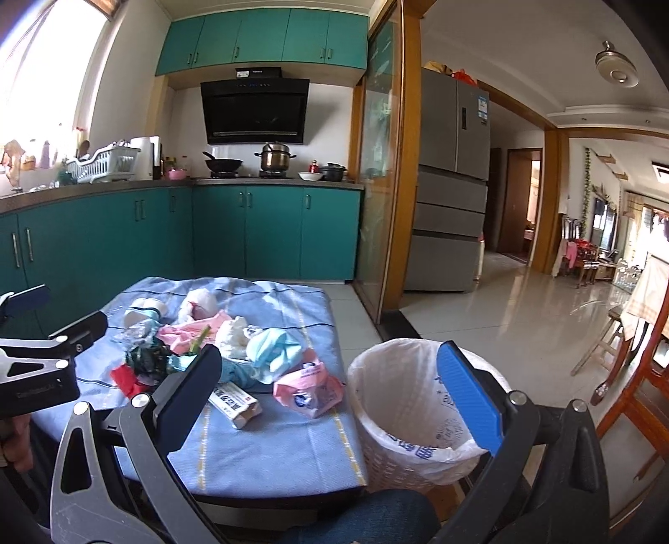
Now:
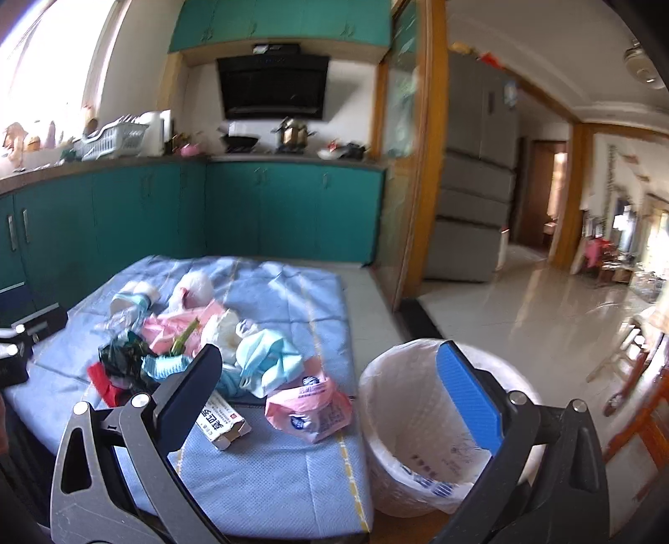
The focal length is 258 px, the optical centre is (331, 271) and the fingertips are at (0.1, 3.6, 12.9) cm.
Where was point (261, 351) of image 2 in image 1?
[268, 345]
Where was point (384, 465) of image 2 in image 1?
[372, 435]
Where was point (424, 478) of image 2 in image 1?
[407, 443]
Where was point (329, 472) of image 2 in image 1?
[328, 439]
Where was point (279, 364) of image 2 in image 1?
[284, 354]
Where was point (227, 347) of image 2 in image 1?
[238, 346]
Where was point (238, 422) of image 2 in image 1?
[252, 403]
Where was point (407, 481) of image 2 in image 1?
[393, 446]
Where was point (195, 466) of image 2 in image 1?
[218, 443]
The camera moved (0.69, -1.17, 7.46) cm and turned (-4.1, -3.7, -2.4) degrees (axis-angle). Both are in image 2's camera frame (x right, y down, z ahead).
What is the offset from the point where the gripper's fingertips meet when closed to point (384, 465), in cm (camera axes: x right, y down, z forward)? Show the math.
In image 1: (372, 435)
Lens distortion: too large to triangulate
Estimated depth ≈ 19.9 cm
Right of the camera ≈ 5.3 cm
Down from the camera ≈ 19.4 cm
Offset = (right, down, depth) - fingertips = (5.3, 19.4, 19.9) - (0.1, 3.6, 12.9) = (5.2, 15.8, 7.0) cm
If I closed now, would that point be between the fingertips? no
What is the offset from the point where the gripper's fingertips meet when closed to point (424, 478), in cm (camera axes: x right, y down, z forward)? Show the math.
In image 1: (407, 443)
Lens distortion: too large to triangulate
Estimated depth ≈ 17.7 cm
Right of the camera ≈ 8.9 cm
Down from the camera ≈ 20.0 cm
Offset = (right, down, depth) - fingertips = (8.9, 20.0, 17.7) - (0.1, 3.6, 12.9) = (8.8, 16.4, 4.8) cm
If I closed now, would that point be between the fingertips? no
